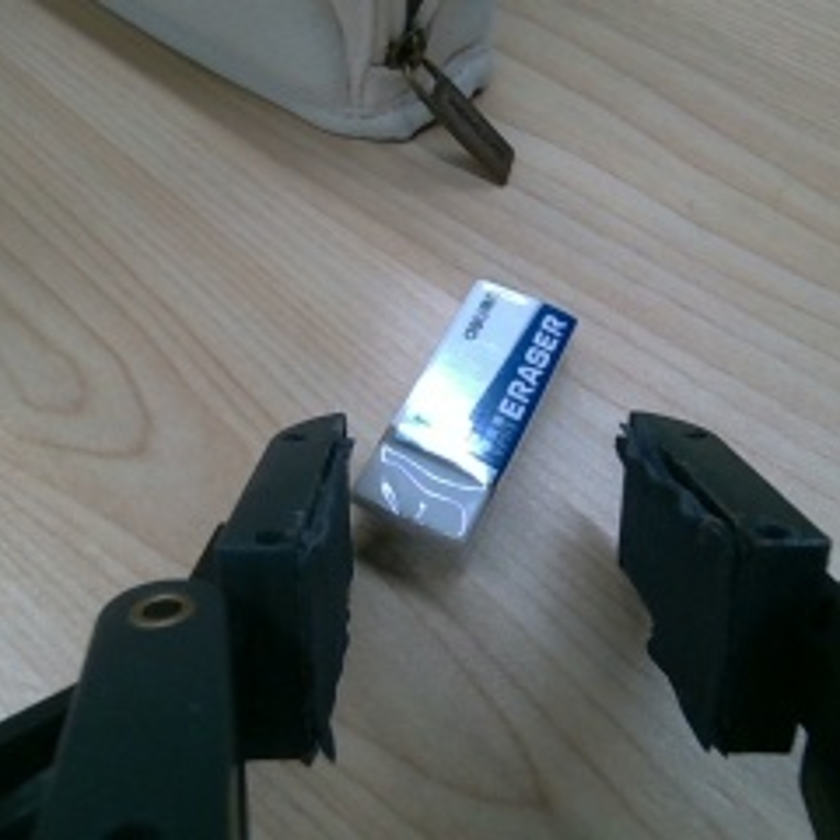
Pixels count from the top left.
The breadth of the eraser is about 14 mm.
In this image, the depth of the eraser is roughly 90 mm.
